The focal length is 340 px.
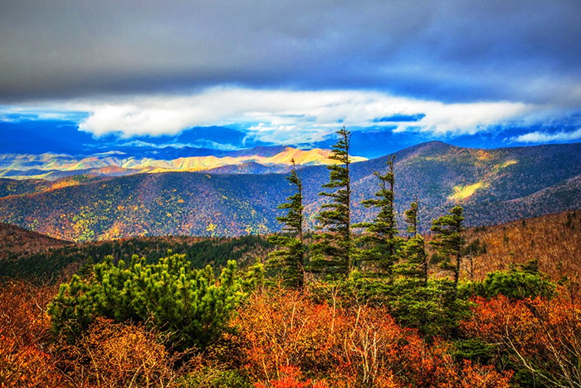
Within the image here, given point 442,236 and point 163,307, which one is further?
point 442,236

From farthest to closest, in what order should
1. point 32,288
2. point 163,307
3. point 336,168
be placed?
point 32,288 > point 336,168 > point 163,307

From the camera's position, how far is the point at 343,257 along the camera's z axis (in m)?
31.6

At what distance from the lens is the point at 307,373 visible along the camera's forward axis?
19125 millimetres

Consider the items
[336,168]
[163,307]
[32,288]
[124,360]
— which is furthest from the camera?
[32,288]

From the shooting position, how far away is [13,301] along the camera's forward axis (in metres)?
28.4

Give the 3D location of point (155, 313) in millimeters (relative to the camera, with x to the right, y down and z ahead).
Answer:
(-7709, 6831, 19344)

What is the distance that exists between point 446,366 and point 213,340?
13.8 m

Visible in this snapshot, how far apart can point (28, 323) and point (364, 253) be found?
25114 millimetres

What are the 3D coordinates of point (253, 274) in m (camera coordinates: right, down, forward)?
(-3.30, 7.19, 30.22)

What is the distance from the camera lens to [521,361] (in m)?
19.3

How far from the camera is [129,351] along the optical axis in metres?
16.8

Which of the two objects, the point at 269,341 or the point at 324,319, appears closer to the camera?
the point at 269,341

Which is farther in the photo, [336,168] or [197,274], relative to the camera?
[336,168]

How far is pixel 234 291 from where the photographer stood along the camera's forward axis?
23.4 metres

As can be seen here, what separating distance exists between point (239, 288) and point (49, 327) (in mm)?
12320

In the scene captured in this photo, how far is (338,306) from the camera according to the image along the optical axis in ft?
91.9

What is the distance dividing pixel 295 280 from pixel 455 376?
54.0 feet

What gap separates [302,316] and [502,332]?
1503 centimetres

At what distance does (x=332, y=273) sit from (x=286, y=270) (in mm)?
4514

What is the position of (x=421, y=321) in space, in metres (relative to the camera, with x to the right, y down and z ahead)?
(10.51, 10.27, 27.20)

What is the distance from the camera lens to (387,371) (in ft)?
58.6

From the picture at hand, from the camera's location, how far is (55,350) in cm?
1920
